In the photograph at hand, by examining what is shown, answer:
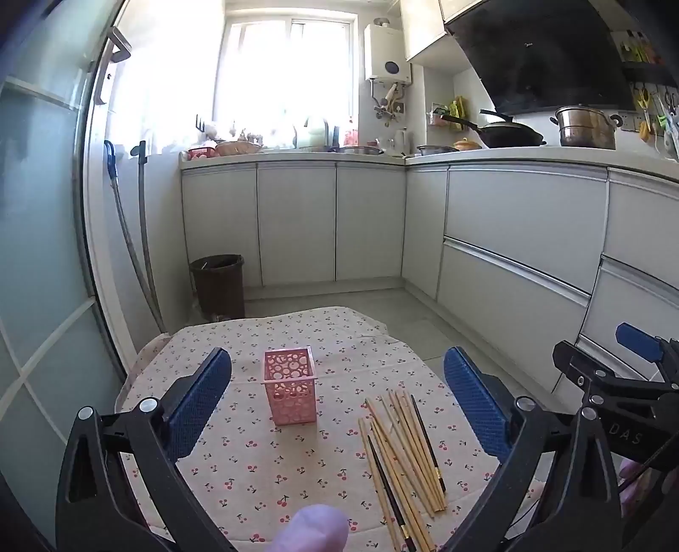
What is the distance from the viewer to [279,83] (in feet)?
5.106

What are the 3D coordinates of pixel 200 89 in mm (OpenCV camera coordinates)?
(-876, -1177, 1151)

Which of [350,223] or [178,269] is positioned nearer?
[178,269]

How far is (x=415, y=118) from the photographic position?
160.8 cm

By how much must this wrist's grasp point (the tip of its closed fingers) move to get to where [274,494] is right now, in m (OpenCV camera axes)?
(-0.081, 0.235, 0.104)

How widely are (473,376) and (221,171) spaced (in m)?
1.334

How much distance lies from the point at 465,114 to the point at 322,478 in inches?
78.12

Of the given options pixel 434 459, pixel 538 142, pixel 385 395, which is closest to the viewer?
pixel 434 459

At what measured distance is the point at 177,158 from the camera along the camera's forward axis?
39.33 inches

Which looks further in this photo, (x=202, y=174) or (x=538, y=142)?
(x=202, y=174)

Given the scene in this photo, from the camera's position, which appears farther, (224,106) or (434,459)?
(224,106)

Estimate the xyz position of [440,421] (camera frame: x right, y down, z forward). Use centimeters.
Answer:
(16.1, 23.1, 35.2)

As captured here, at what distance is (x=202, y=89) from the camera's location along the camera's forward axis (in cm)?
118.8

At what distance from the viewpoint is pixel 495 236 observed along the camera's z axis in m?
0.785

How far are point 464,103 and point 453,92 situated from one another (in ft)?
0.623

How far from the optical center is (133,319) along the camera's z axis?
0.617 metres

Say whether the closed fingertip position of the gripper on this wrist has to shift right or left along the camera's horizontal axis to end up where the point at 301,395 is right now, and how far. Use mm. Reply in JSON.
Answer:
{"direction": "left", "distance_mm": 52}

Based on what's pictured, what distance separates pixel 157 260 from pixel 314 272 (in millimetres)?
812

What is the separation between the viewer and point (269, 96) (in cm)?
157.7

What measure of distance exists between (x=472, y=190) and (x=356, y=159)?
63.2 centimetres

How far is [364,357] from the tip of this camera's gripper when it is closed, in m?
0.422

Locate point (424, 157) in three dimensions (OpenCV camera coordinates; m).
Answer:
(0.404, -0.571, 1.113)

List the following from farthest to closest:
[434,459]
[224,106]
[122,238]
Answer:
[224,106]
[122,238]
[434,459]

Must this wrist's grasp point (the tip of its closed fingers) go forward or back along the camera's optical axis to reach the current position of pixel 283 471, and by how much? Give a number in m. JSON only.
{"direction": "forward", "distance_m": 0.141}

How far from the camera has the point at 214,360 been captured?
9.4 cm

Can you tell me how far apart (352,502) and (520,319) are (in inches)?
29.51

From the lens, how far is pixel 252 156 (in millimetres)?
1125
